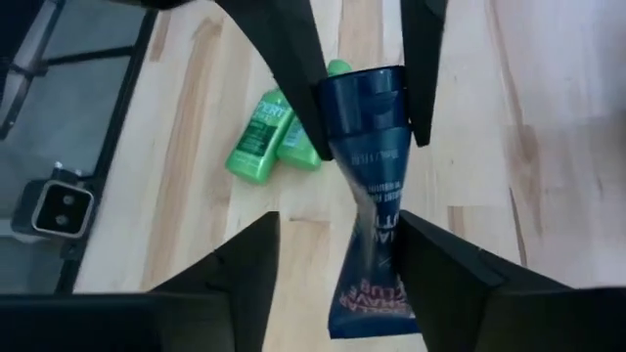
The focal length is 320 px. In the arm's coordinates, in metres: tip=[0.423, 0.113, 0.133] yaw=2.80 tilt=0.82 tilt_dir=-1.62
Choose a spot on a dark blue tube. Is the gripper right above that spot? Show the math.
Dark blue tube: pixel (370, 147)
Going straight down, the gripper lands at: (344, 231)
Offset right in the picture ~ 0.014 m
Offset up in the picture ~ 0.019 m
Picture right, in the arm's axes = (cos(yaw), sin(yaw)) = (cos(2.80), sin(2.80)) = (-0.942, 0.335)
Picture up, in the arm's axes = (-sin(yaw), cos(yaw)) = (-0.335, -0.942)
Move = offset right * picture right + offset up * picture up = 0.014 * (-0.942, 0.335) + 0.019 * (-0.335, -0.942) = (-0.020, -0.013) m
New position = tip + move = (0.423, 0.113) + (-0.020, -0.013) = (0.403, 0.100) m
Distance to move = sqrt((-0.020)**2 + (-0.013)**2) = 0.024 m
Lined up (within 0.02 m)? 0.024 >= 0.02, so no
